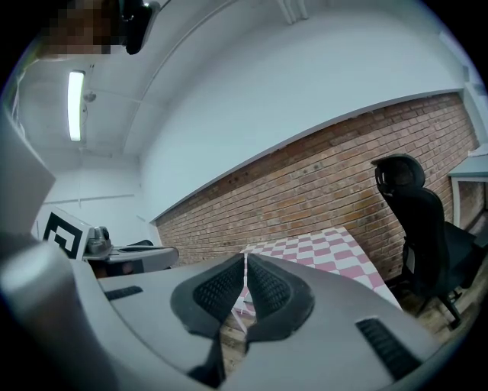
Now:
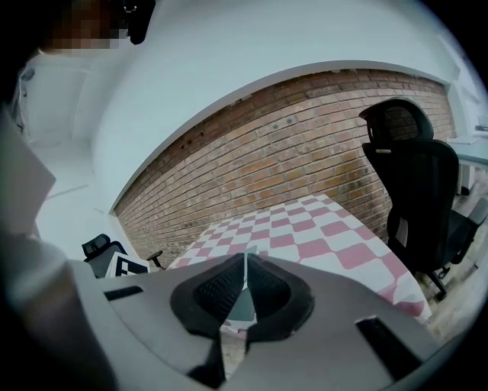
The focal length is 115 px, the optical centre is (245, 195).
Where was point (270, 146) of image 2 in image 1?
[300, 187]
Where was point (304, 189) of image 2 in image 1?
[328, 222]
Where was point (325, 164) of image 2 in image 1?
[345, 201]
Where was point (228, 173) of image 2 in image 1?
[266, 206]
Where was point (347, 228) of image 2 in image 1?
[351, 255]
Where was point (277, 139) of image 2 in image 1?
[306, 181]
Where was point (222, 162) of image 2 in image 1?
[262, 197]
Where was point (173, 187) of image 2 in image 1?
[218, 211]
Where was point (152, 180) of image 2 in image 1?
[200, 203]
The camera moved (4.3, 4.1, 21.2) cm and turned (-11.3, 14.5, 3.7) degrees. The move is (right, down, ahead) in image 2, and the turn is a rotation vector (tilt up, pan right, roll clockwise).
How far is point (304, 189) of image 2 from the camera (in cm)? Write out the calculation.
In image 1: (328, 222)
Lens distortion: too large to triangulate
Estimated depth ≈ 64.1 cm
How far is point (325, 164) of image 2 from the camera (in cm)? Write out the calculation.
In image 1: (345, 201)
Lens distortion: too large to triangulate
Estimated depth ≈ 57.3 cm
